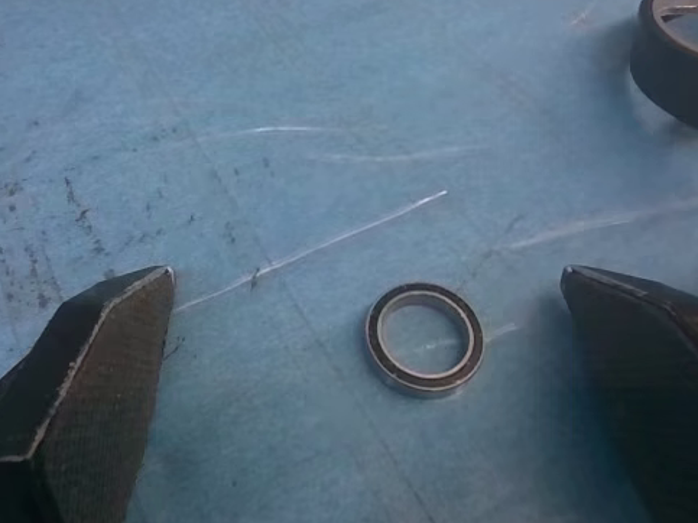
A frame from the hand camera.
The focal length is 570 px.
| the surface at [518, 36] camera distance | 6.0 inches |
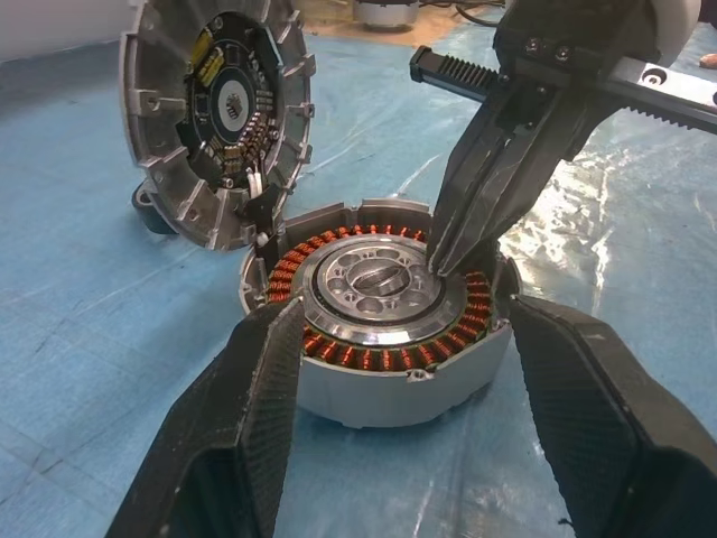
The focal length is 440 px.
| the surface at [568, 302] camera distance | 7.2 inches |
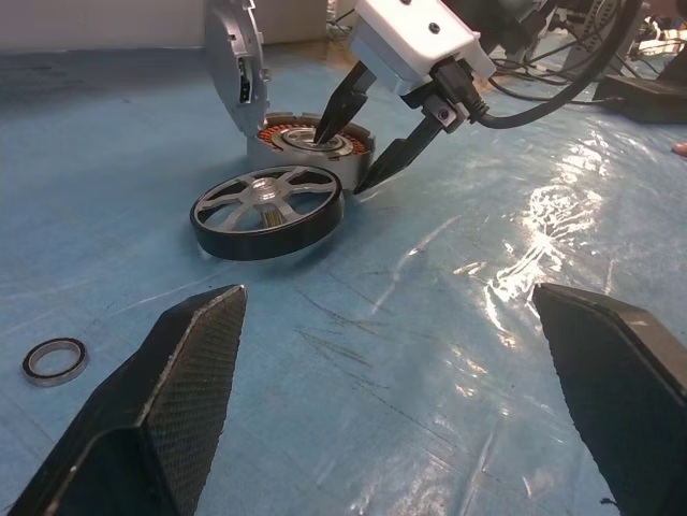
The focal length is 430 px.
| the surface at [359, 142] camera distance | 12.4 inches |
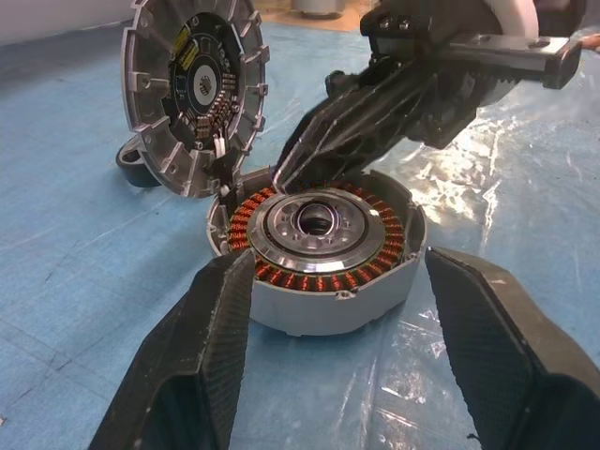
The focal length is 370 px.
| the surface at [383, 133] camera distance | 5.4 inches |
